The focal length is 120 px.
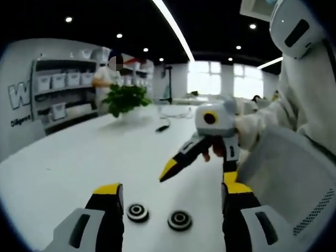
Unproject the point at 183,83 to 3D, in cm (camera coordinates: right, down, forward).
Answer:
(67.6, -191.6, 512.9)

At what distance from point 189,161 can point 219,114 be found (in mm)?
106

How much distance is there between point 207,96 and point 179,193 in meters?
5.052

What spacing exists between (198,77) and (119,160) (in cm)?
526.3

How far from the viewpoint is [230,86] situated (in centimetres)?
447.3

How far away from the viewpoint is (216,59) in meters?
4.369

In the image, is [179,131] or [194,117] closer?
[179,131]

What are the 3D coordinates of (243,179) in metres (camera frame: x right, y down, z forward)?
(0.190, 0.136, 0.231)

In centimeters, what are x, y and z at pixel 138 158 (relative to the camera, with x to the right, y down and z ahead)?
(-10.4, 11.4, 39.7)

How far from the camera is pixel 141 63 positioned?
3.807 metres

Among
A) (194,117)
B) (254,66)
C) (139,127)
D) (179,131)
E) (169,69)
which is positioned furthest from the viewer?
(254,66)

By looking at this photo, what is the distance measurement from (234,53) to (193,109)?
398.8cm

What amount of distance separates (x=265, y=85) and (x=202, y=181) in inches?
233.52

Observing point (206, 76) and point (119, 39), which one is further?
point (206, 76)

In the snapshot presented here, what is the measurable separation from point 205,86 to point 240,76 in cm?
174.6

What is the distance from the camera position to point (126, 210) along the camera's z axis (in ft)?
0.618

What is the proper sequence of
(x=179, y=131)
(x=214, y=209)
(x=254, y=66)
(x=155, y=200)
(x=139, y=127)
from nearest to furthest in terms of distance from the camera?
(x=214, y=209) → (x=155, y=200) → (x=179, y=131) → (x=139, y=127) → (x=254, y=66)

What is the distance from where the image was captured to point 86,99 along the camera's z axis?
2.346 meters

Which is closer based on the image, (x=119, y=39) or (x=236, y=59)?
(x=119, y=39)

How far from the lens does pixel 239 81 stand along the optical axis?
4.279m

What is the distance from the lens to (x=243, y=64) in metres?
3.981

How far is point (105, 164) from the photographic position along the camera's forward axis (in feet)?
1.154

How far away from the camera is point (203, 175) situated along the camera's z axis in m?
0.306
